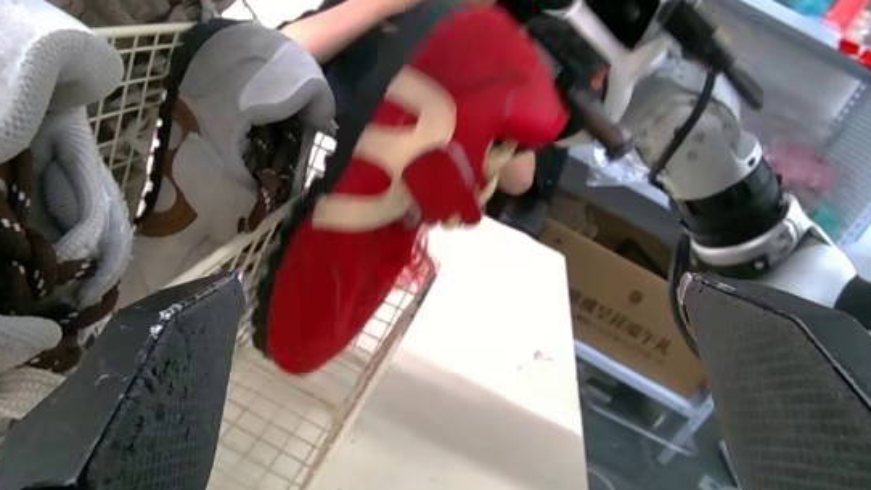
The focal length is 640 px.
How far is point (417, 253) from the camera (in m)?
0.247
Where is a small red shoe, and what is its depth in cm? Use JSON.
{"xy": [473, 90], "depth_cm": 21.8}
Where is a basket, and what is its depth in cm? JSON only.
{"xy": [283, 424], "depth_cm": 35.3}
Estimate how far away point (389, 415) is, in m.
0.401
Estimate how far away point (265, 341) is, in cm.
25.4
